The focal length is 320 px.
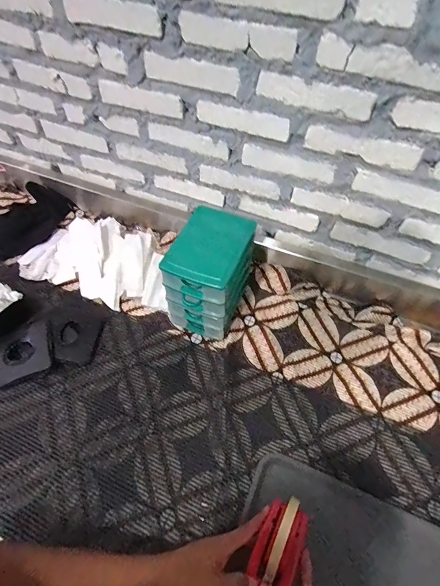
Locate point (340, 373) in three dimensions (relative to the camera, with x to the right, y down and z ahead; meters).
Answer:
(0.260, 0.176, 0.695)

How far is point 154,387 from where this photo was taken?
666 mm

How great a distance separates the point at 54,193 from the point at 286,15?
0.826 metres

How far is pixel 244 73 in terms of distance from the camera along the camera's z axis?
55.0 centimetres

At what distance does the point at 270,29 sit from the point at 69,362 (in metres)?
0.706

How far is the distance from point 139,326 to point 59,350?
175mm

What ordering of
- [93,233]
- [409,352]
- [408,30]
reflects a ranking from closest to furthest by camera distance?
[408,30], [409,352], [93,233]

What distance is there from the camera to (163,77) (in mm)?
610

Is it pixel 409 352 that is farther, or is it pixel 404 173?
pixel 409 352

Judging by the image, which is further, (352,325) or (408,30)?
(352,325)

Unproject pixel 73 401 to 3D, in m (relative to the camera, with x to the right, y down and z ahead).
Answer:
(-0.294, 0.217, 0.644)

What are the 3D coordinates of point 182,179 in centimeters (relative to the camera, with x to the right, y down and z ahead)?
(-9.2, -28.1, 78.9)

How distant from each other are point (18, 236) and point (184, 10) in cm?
71.3

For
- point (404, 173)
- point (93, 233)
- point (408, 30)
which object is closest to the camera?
point (408, 30)

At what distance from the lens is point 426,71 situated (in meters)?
0.452

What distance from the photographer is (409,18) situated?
414mm

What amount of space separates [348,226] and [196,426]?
0.530 m

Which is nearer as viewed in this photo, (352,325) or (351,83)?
(351,83)

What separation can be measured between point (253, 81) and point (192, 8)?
0.139m

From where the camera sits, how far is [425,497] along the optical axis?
1.834 feet

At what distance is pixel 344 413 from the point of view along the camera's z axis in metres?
0.643

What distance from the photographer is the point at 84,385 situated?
26.11 inches

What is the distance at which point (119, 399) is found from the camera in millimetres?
652
